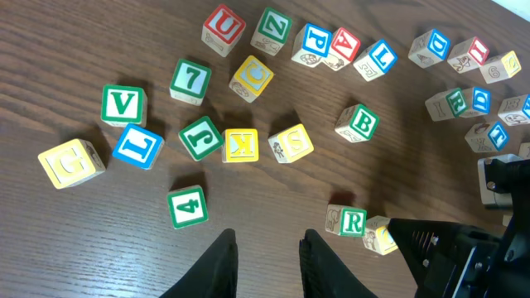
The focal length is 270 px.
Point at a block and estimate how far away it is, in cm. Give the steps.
Position in the image: (70, 161)
Endpoints: (63, 144), (80, 183)
Span in pixels = sqrt((80 - 63)^2 + (183 - 144)^2) = 43 px
Physical span ≈ 3.3 cm
Depth = focal length * physical span / span in pixels = 270 * 3.3 / 43 = 20.7 cm
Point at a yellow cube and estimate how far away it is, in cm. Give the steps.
Position in the image: (291, 145)
Endpoints: (284, 130), (298, 159)
Span in pixels = sqrt((298 - 284)^2 + (159 - 130)^2) = 32 px
Physical span ≈ 3.2 cm
Depth = focal length * physical span / span in pixels = 270 * 3.2 / 32 = 27.0 cm
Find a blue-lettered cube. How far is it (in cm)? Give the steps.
Position in the image: (138, 146)
Endpoints: (120, 139), (157, 155)
Span in pixels = sqrt((157 - 120)^2 + (155 - 139)^2) = 40 px
Physical span ≈ 3.2 cm
Depth = focal length * physical span / span in pixels = 270 * 3.2 / 40 = 21.6 cm
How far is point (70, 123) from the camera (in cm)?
23.4
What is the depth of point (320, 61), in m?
0.31
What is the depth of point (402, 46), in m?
0.35
